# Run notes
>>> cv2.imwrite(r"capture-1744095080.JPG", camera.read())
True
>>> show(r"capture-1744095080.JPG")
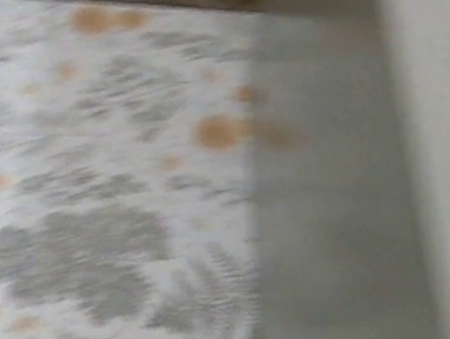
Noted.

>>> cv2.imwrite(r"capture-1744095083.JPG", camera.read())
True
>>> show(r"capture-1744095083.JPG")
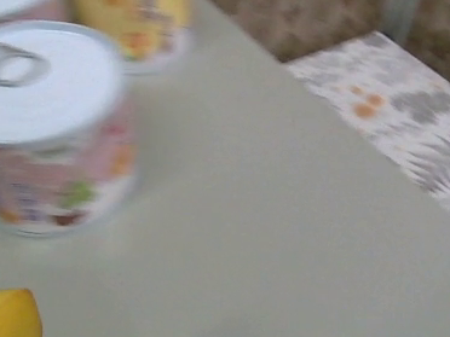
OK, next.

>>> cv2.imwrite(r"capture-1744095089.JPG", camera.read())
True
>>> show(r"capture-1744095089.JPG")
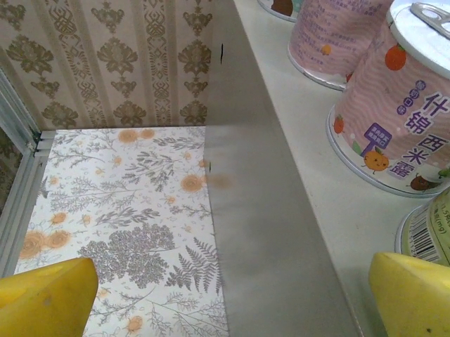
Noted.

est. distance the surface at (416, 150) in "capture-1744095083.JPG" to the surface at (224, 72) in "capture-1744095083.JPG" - 55 centimeters
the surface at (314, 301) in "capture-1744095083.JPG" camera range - 20 centimeters
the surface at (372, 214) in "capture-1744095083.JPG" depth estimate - 23 centimeters
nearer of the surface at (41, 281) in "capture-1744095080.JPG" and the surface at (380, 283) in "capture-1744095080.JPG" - the surface at (380, 283) in "capture-1744095080.JPG"
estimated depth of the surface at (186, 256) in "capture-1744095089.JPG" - 45 centimeters
